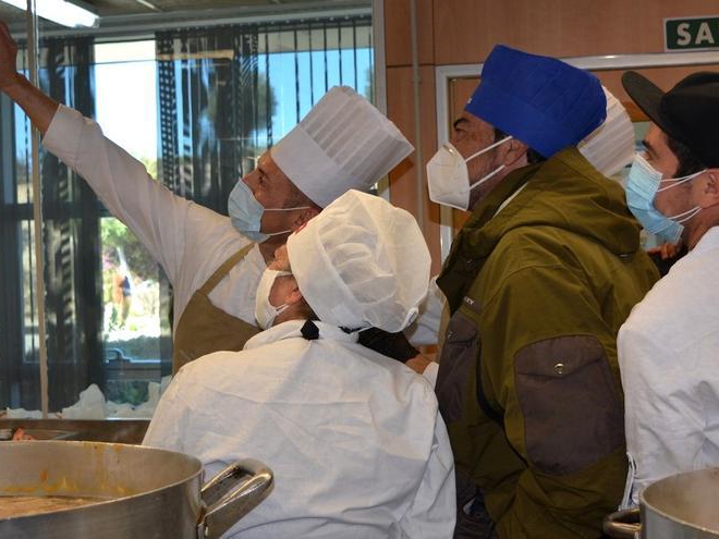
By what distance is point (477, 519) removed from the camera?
6.49 ft

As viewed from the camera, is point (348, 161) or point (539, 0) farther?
point (539, 0)

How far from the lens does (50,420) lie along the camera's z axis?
117 inches

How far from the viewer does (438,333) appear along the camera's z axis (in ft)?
8.82

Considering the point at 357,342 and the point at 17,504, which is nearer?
the point at 17,504

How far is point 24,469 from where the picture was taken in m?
1.29

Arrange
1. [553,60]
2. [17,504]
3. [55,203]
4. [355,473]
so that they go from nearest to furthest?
[17,504], [355,473], [553,60], [55,203]

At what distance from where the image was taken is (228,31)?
11.8 ft

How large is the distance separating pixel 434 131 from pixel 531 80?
4.83ft

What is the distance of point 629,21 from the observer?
357 cm

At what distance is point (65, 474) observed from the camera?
130 cm

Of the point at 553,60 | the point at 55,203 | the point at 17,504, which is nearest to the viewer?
the point at 17,504

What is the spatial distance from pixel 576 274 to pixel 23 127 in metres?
2.30

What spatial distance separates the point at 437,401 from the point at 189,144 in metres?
1.99

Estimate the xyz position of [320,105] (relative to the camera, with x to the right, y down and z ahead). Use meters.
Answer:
(-0.09, -0.38, 2.58)

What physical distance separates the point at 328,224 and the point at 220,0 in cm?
202

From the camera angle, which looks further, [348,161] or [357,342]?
[348,161]

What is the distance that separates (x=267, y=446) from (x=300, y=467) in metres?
0.06

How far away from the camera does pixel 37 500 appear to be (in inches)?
49.3

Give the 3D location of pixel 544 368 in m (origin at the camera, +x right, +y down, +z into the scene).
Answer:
(0.29, 0.15, 1.72)

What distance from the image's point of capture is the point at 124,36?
140 inches

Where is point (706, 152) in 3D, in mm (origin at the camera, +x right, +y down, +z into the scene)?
(527, -177, 1688)

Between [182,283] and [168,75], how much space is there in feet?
4.06
